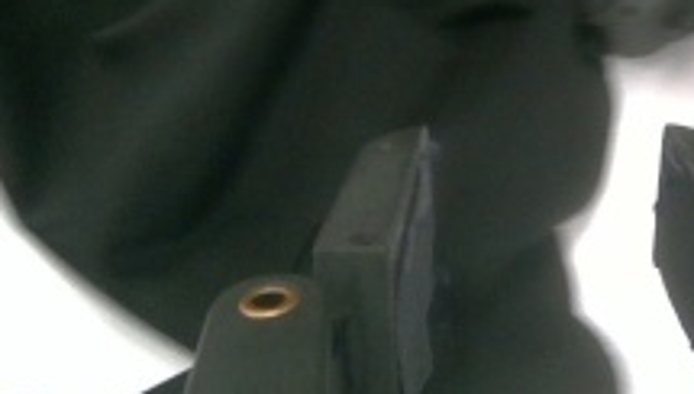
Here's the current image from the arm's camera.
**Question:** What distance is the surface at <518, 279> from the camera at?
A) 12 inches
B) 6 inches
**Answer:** B) 6 inches

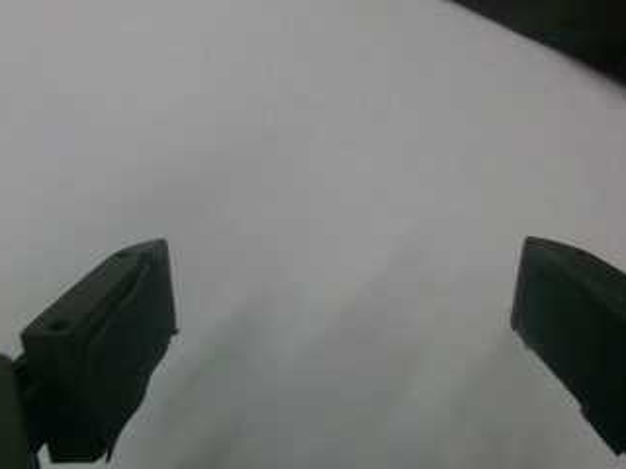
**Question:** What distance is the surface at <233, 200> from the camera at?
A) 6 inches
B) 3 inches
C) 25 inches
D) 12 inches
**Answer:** A) 6 inches

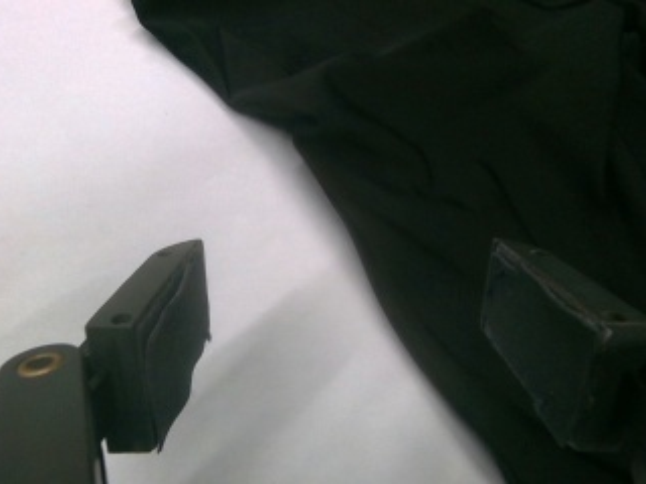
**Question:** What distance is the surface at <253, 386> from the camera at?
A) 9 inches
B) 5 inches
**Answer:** B) 5 inches

